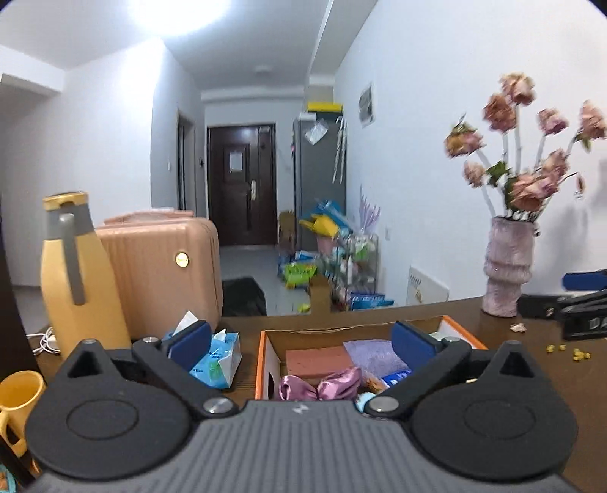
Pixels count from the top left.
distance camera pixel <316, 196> 3036 mm
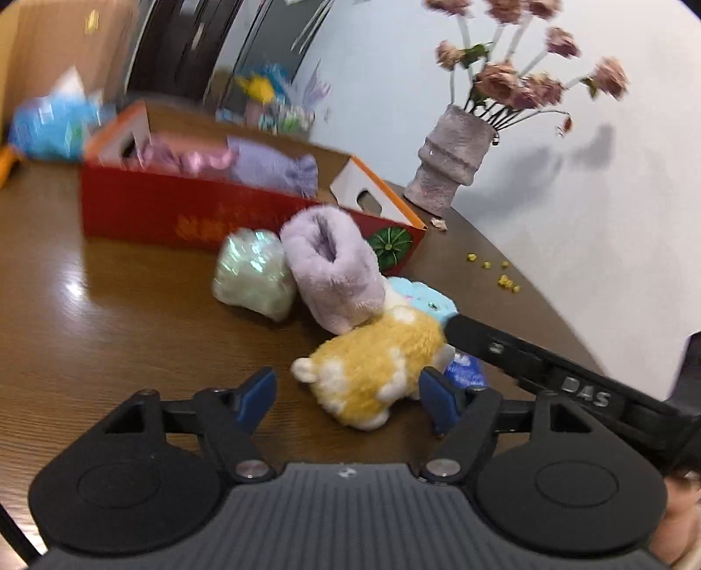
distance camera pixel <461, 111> 566 mm
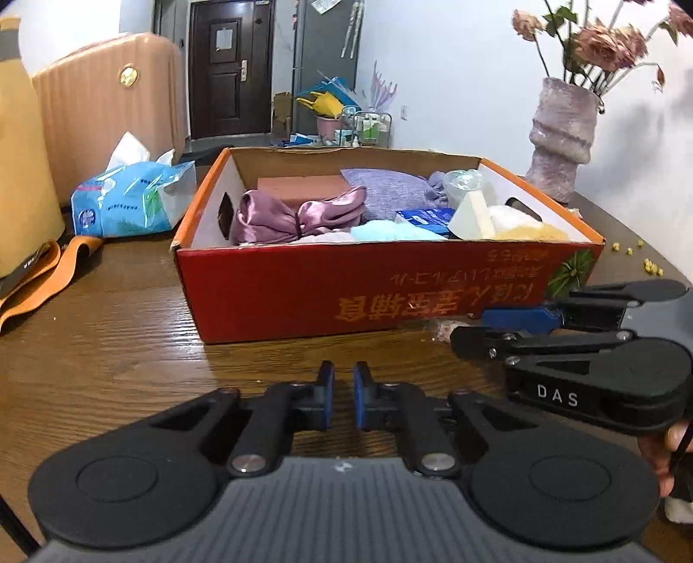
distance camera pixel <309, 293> 180 mm
